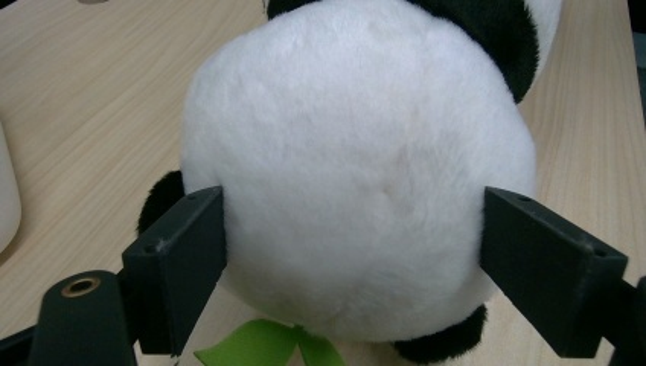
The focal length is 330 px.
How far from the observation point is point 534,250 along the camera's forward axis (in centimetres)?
6.9

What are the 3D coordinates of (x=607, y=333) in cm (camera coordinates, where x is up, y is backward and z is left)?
(-2.8, -6.2, -5.3)

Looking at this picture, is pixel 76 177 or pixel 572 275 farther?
pixel 76 177

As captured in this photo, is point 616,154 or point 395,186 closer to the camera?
point 395,186

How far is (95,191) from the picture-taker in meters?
0.211

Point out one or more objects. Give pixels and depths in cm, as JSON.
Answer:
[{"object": "plush", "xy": [358, 153], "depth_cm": 7.9}, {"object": "green leaf", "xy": [259, 343], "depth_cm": 15.1}]

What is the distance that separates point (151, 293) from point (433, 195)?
2.54 inches

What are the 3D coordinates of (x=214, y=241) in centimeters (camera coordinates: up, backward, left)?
(-1.5, -8.4, 2.8)

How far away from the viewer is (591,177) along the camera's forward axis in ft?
0.631

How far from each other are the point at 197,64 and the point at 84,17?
0.553 feet

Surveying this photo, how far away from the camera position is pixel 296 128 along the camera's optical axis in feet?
0.264

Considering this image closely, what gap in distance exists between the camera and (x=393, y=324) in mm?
92

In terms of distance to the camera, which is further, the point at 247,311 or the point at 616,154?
the point at 616,154

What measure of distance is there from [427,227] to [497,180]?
0.023m

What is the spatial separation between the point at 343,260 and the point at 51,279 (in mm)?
183

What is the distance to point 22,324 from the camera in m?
0.166

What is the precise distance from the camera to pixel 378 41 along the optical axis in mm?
85

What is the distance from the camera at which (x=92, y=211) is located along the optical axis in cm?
20.2
